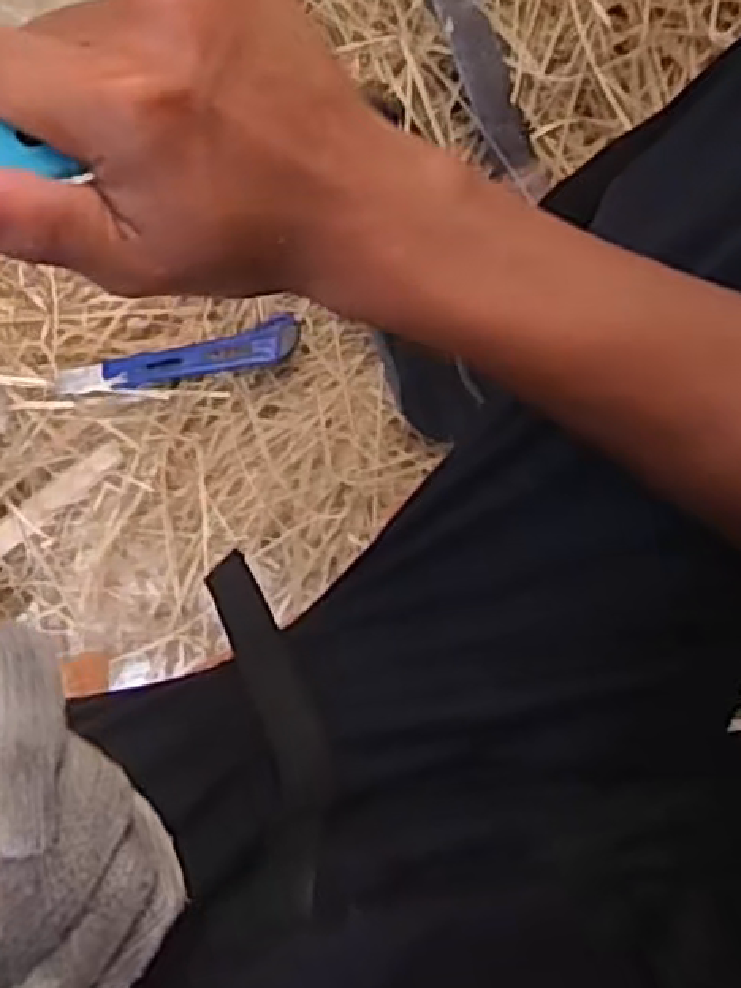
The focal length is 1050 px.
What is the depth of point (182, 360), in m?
0.748
